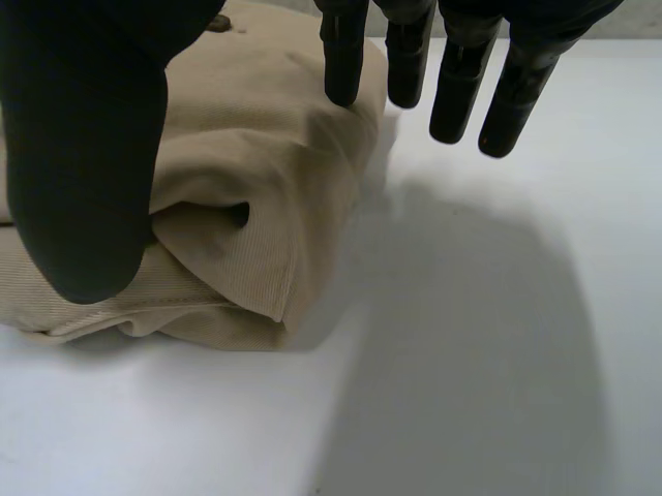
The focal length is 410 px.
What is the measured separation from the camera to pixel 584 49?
51.7cm

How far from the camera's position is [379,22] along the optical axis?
65.2cm

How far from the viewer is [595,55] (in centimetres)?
49.8
